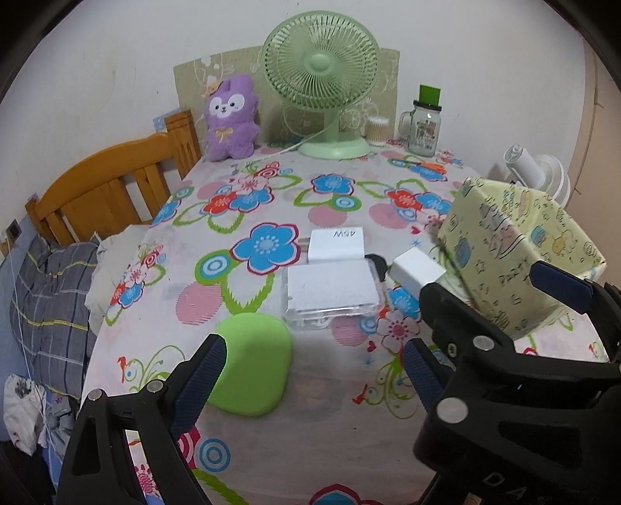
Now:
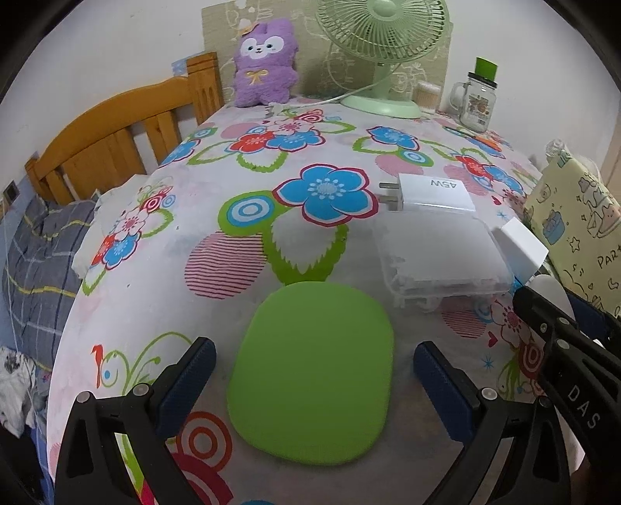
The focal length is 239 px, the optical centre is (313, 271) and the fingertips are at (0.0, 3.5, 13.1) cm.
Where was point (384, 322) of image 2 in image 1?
[285, 337]
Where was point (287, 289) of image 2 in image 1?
[233, 318]
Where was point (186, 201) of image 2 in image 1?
[173, 259]
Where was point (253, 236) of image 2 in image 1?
[215, 284]
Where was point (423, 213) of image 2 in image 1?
[321, 261]
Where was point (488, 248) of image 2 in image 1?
[367, 283]
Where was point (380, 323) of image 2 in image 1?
[282, 336]
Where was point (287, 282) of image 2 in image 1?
[234, 313]
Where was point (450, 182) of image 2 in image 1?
[351, 231]
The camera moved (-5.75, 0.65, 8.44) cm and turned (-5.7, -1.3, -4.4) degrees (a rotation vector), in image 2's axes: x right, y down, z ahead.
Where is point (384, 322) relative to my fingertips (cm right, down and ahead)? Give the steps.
Match in image 1: (285, 337)
Lens distortion: small
Without the rotation = (285, 337) rotated by (5.7, 1.3, 4.4) degrees = (287, 310)
Parallax in x = 287 − 384 = -97 px
Pixels from centre = 287 − 313 = -26 px
Depth = (focal length × move right − pixels from centre × move ahead) / parallax = (239 × (-5.75) − (-26) × 8.44) / (-97) = (-1374.25 − (-219.44)) / (-97) = -1154.81 / (-97) = 11.9 cm
Right of the camera ≈ 3.7 cm
Down from the camera ≈ 2.7 cm
Offset = (right, down, depth) − fingertips = (3.7, 2.7, 11.9) − (0.0, 3.5, 13.1) = (3.7, -0.8, -1.2) cm
Between the fingers? maybe
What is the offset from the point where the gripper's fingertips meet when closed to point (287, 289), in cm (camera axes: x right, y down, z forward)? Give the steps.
Match in image 1: (233, 318)
Lens distortion: too large to triangulate
Depth ≈ 12.5 cm
Right of the camera = (x − centre x) × depth / focal length = (287 − 313) × 12.5 / 239 = -1.4 cm
Down from the camera = (y − centre y) × depth / focal length = (289 − 271) × 12.5 / 239 = 0.9 cm
Offset = (right, down, depth) − fingertips = (-1.4, 0.9, 12.5) − (0.0, 3.5, 13.1) = (-1.4, -2.6, -0.6) cm
Between the fingers? no
